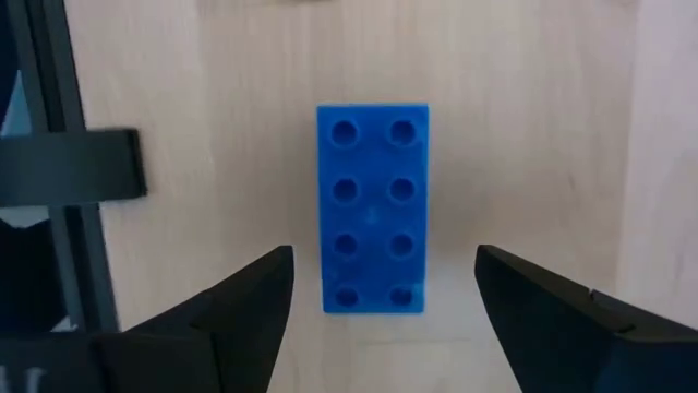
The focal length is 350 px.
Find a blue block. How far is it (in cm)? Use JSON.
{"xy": [372, 207], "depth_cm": 10.7}
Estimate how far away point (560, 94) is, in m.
0.119
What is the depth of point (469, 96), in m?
0.121
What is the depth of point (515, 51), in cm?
11.7
